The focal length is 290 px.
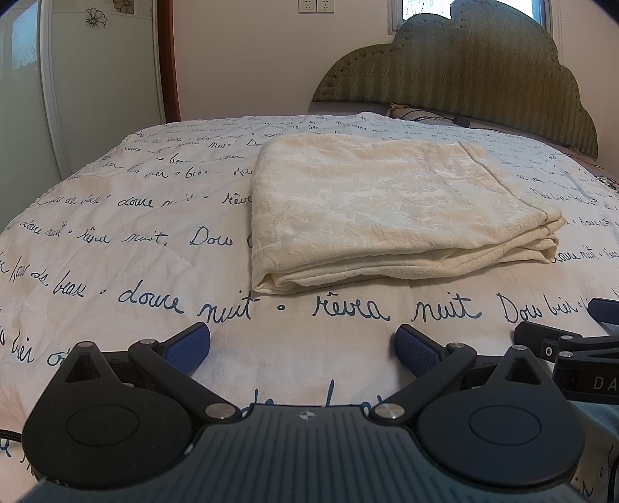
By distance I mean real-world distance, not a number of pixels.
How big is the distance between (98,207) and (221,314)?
0.221m

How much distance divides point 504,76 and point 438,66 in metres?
0.431

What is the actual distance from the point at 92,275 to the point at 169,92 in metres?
1.511

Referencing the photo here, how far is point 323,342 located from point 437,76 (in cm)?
156.4

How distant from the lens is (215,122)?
0.615m

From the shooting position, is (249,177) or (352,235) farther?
(249,177)

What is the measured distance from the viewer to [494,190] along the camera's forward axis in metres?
0.242

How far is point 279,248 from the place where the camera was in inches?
6.38

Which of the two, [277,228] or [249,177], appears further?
[249,177]

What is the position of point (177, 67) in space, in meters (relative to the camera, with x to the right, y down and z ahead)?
(-0.699, -1.048, 1.190)

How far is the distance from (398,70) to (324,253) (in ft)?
4.755

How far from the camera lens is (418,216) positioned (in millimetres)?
199

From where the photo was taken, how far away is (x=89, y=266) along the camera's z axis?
183 mm

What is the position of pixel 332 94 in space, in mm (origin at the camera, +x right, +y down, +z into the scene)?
(128, -826, 1263)

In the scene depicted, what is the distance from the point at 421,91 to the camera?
3.990 ft

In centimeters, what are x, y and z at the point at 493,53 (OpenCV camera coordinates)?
(101.1, -112.2, 101.0)

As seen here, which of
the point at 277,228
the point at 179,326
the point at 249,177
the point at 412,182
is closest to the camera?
the point at 179,326

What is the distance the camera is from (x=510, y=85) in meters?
1.101

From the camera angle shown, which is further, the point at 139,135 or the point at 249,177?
the point at 139,135

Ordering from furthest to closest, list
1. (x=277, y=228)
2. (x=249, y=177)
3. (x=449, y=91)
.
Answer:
(x=449, y=91), (x=249, y=177), (x=277, y=228)

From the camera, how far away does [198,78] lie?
4.070 feet

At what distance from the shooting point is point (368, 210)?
0.197 metres

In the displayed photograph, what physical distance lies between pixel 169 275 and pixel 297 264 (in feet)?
0.295
